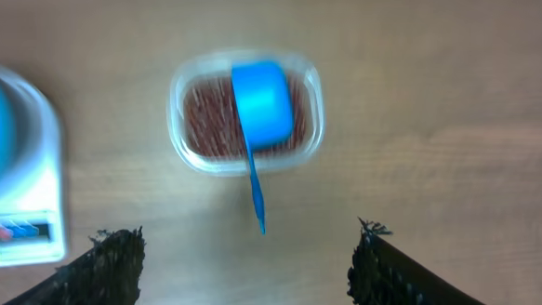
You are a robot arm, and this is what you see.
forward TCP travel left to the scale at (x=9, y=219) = 19.1 cm
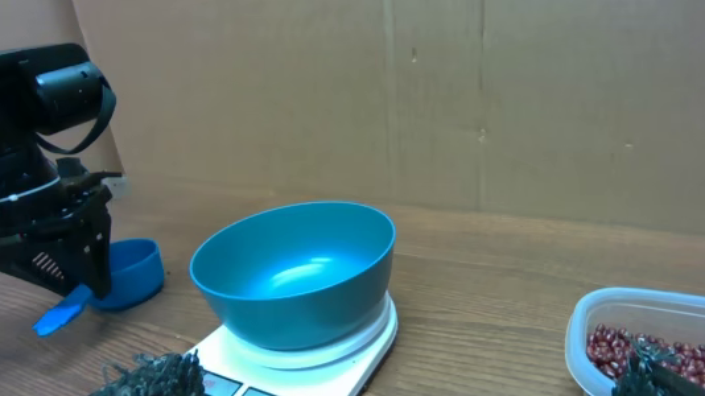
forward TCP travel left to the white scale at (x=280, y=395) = 15.7 cm
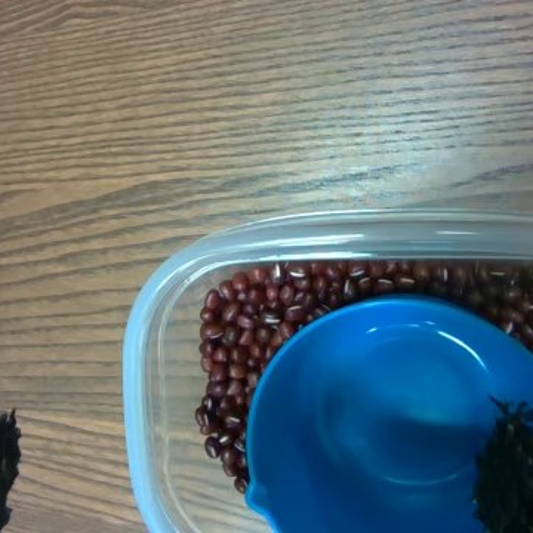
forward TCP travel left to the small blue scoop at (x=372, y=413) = 4.6 cm
